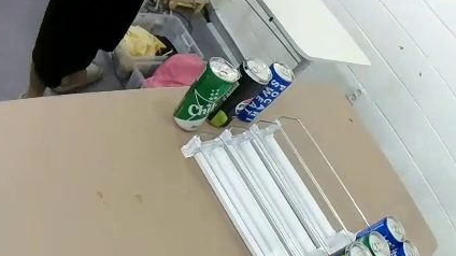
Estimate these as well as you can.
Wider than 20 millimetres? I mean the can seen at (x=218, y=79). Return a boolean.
True

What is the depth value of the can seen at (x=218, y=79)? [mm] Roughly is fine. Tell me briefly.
About 561 millimetres from the camera.

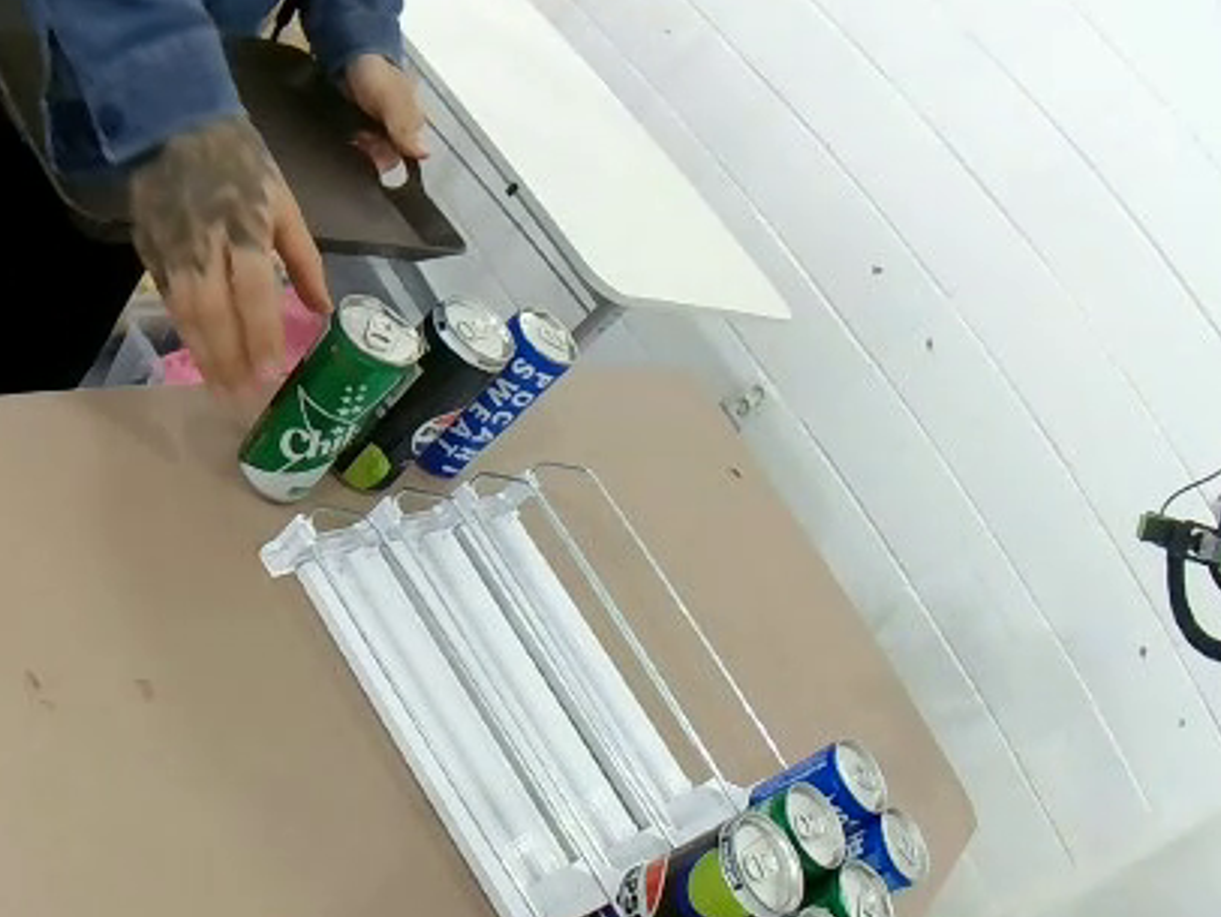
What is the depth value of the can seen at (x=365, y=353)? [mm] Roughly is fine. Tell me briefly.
About 560 millimetres from the camera.

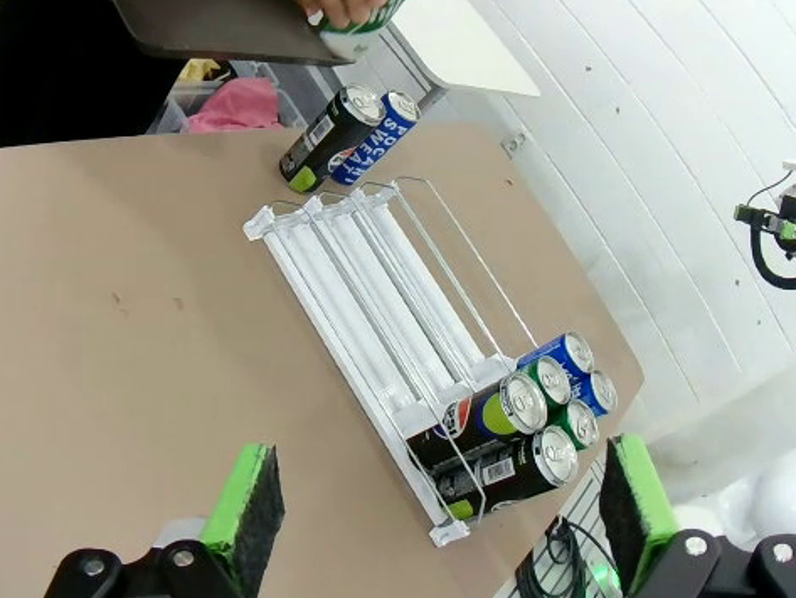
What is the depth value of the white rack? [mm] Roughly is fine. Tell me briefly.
About 659 millimetres from the camera.

